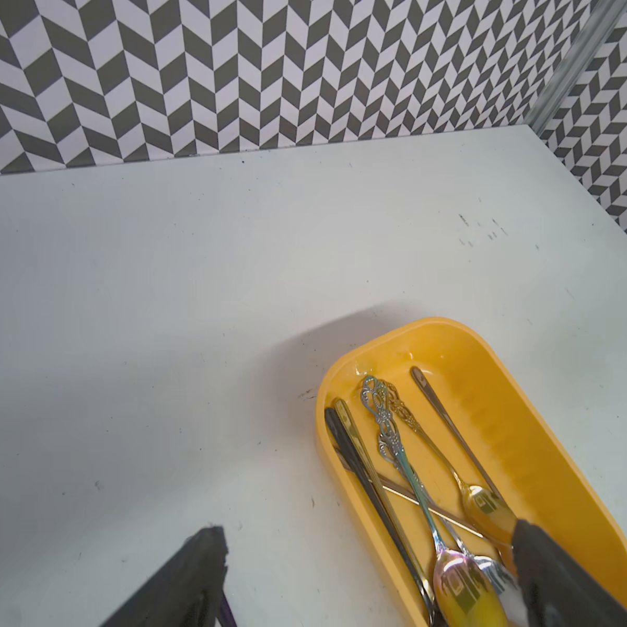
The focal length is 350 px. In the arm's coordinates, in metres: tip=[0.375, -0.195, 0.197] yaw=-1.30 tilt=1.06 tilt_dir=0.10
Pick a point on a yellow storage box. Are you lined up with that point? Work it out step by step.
Yellow storage box: pixel (525, 434)
Going straight down, the gripper lands at: (280, 560)
Error right in the picture ≈ 0.187 m
Error up in the picture ≈ 0.084 m
Picture right, in the arm's axes = (cos(yaw), sin(yaw)) = (cos(-1.30), sin(-1.30)) = (0.267, -0.964)
Picture up, in the arm's axes = (-sin(yaw), cos(yaw)) = (0.964, 0.267)
Move = error right · picture right + error up · picture up = 0.187 · (0.267, -0.964) + 0.084 · (0.964, 0.267) = (0.131, -0.158) m
Goal = tip + move = (0.375, -0.195) + (0.131, -0.158) = (0.506, -0.353) m
Distance to move = √(0.131² + (-0.158)²) = 0.205 m
Lined up (within 0.02 m)? 0.205 ≥ 0.02, so no
